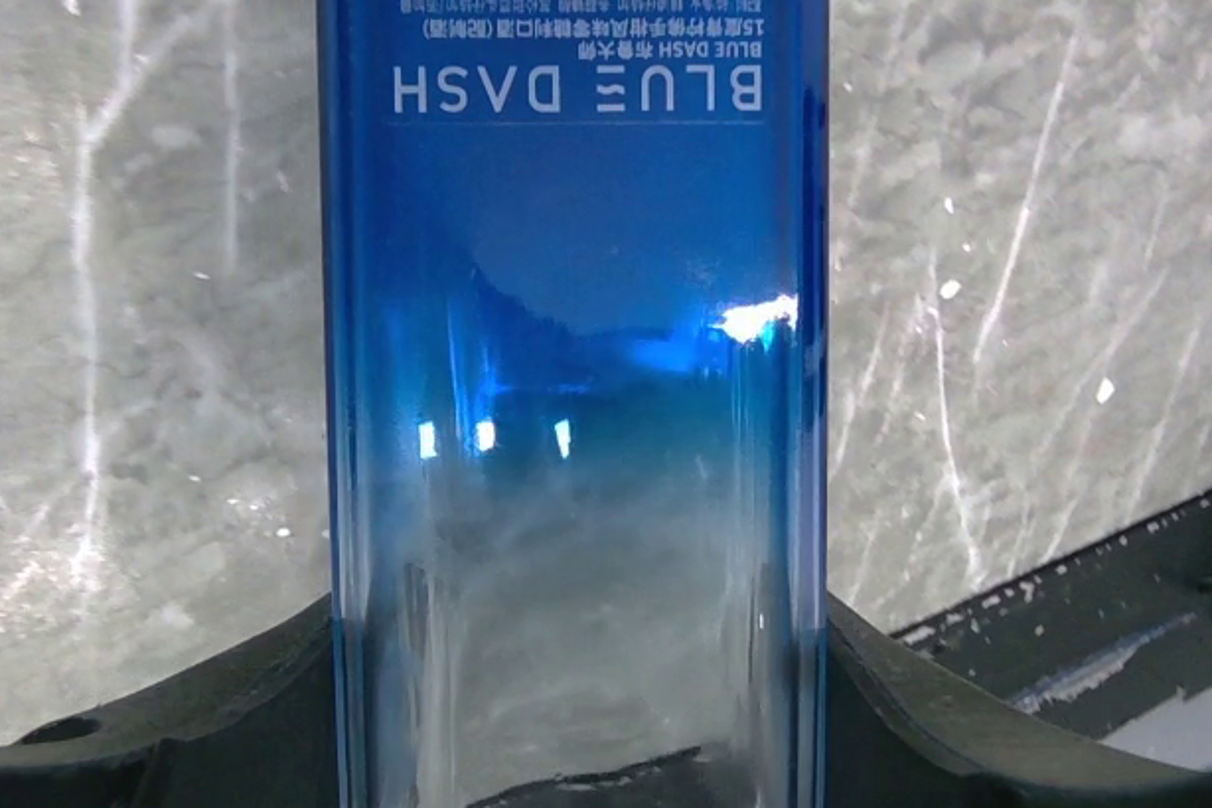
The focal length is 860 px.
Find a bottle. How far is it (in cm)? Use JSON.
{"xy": [577, 157], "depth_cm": 9.5}
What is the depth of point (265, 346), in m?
0.211
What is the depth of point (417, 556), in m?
0.098
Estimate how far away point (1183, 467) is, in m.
0.399
